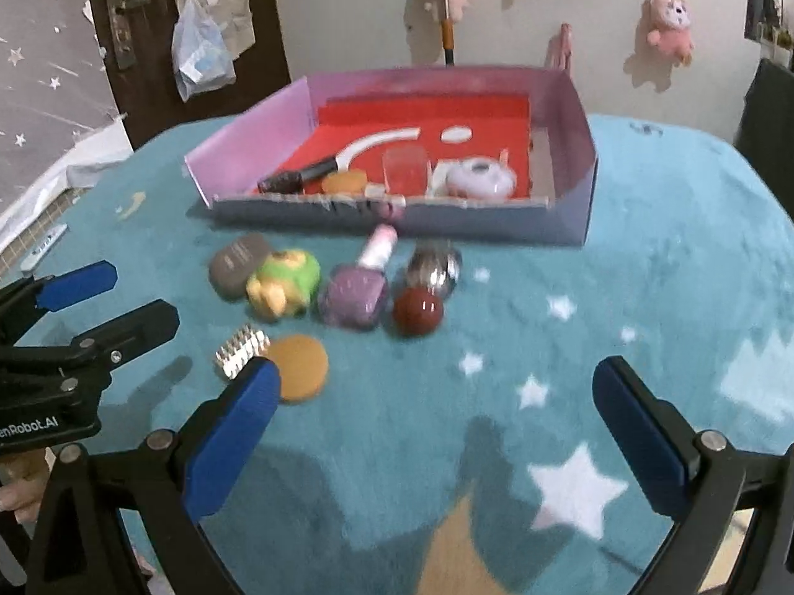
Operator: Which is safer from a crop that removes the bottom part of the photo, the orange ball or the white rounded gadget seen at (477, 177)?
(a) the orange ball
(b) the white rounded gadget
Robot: b
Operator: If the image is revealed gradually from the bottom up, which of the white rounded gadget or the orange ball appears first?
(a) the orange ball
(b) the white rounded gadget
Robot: a
